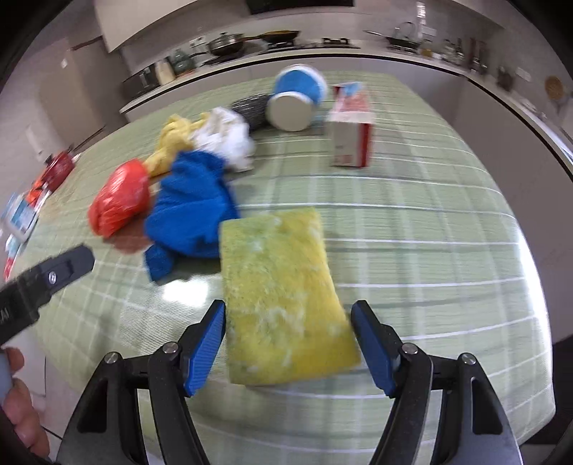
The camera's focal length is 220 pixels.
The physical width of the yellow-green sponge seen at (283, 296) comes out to 2.3 inches.
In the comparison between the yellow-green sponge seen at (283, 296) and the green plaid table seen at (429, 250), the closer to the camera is the yellow-green sponge.
